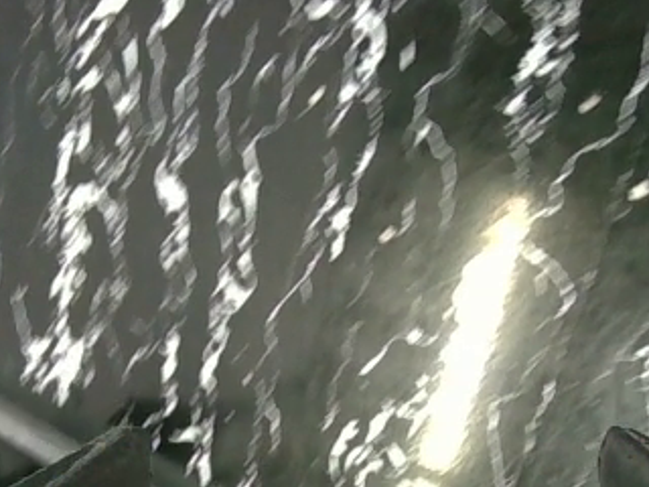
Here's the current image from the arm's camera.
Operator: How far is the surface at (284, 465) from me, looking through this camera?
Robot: 484 millimetres
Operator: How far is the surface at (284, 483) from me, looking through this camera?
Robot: 484 millimetres
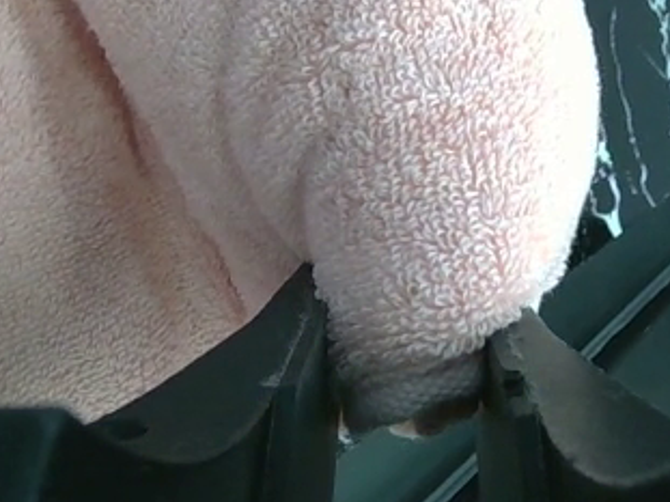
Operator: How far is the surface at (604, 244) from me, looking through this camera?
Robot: 323 millimetres
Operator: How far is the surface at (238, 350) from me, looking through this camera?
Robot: 104 millimetres
